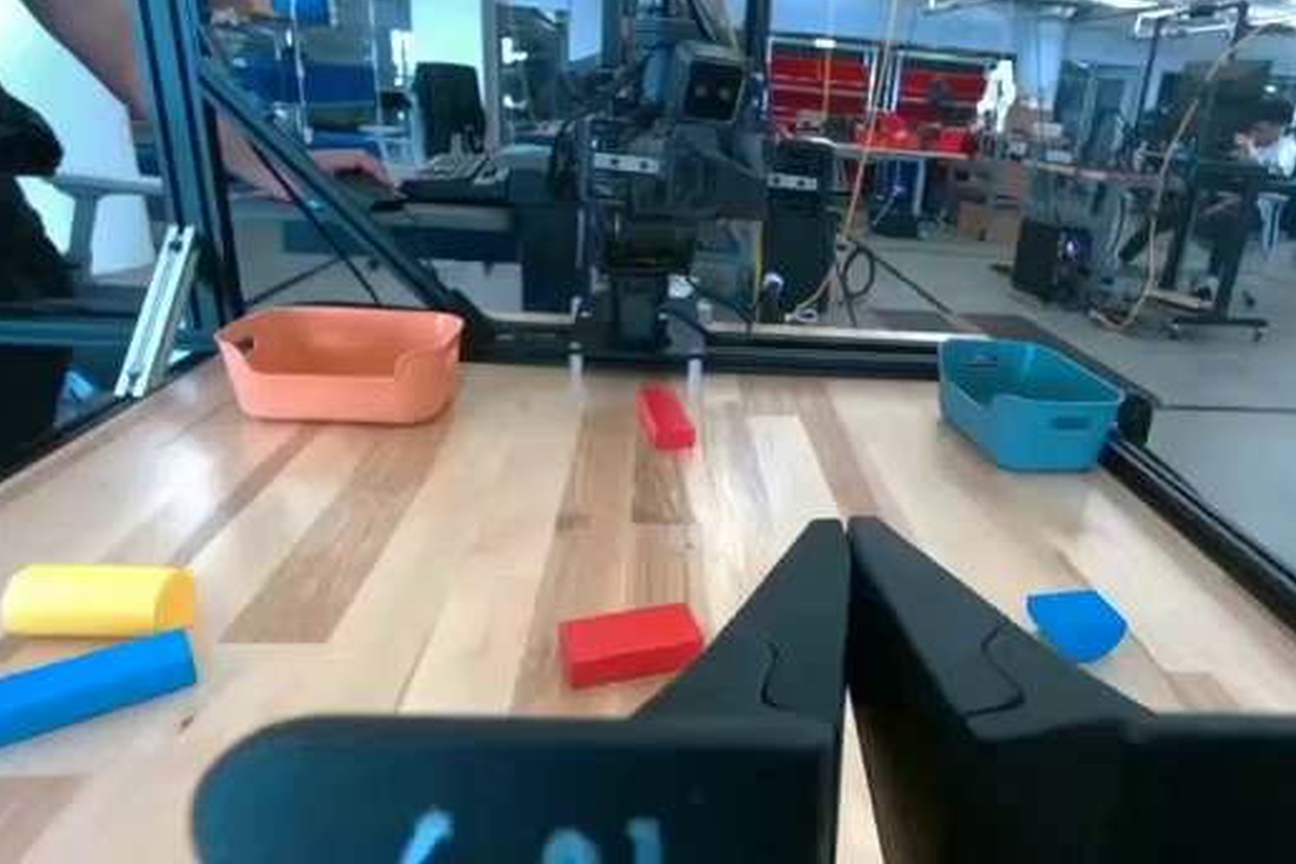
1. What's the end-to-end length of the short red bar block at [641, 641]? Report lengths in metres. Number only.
0.061
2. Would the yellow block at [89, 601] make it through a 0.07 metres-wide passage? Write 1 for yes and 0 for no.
1
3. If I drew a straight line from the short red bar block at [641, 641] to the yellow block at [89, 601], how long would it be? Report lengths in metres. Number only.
0.232
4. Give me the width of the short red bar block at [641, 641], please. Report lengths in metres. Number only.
0.031
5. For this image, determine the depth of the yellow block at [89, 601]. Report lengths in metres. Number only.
0.339
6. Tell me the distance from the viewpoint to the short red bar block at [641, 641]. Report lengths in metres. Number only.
0.362
